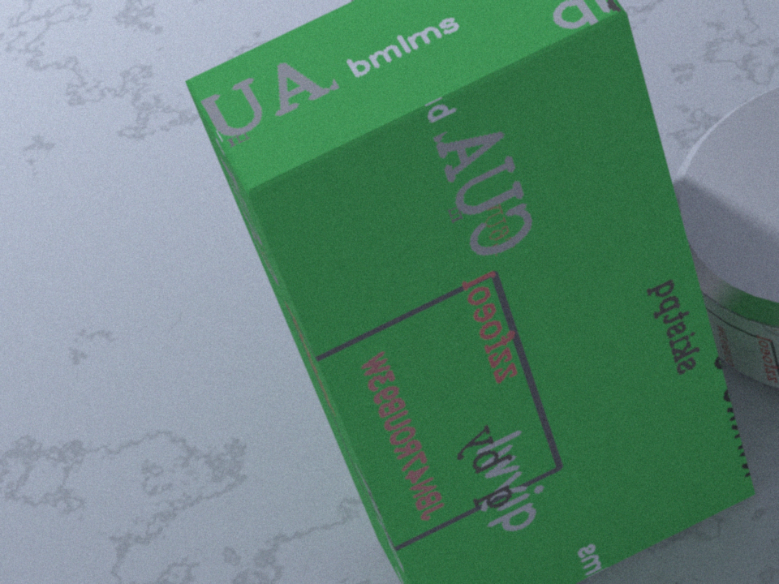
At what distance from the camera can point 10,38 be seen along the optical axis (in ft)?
3.148

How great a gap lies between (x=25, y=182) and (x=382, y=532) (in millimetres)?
205

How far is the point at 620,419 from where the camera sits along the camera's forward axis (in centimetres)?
74.5

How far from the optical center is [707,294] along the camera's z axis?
788 mm

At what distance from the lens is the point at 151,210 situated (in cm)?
89.8

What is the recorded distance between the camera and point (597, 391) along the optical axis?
0.735m

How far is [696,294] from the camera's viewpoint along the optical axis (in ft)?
2.383

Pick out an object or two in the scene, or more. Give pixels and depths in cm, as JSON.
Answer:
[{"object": "box", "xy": [484, 280], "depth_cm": 69.6}]

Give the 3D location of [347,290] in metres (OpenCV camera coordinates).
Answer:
(-0.009, 0.000, 0.682)

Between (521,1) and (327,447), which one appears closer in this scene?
(521,1)

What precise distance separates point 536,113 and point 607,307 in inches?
2.59

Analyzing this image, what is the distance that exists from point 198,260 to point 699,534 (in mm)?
176

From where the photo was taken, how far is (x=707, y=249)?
2.599 feet

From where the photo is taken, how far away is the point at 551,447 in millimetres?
742

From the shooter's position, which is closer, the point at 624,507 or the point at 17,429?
the point at 624,507

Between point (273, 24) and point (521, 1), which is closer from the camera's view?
point (521, 1)

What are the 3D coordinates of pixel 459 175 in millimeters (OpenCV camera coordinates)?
(15, -24, 672)

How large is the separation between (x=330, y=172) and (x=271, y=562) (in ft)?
0.581
